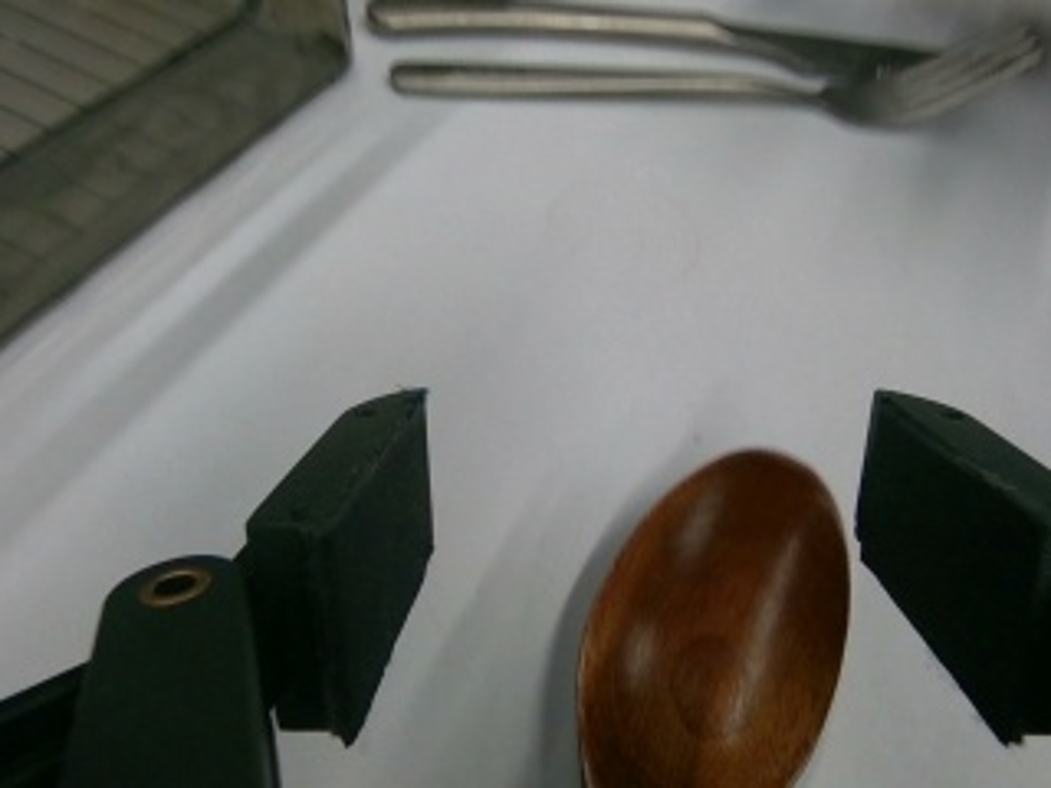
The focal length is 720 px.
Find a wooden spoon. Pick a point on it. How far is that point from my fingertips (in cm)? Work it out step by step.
Where the fingertips would meet: pixel (645, 441), depth ≈ 11.4 cm
Wooden spoon: pixel (714, 648), depth ≈ 12.0 cm
Ahead = object depth - fingertip depth = 12.0 - 11.4 = 0.6 cm
Right of the fingertips ≈ 1.2 cm
Down from the fingertips ≈ 3.5 cm
Distance = √(ahead² + right² + down²) = √(0.6² + 1.2² + 3.5²) = 3.7 cm
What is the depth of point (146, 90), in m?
0.141
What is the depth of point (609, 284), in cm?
17.4
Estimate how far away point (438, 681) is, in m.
0.121
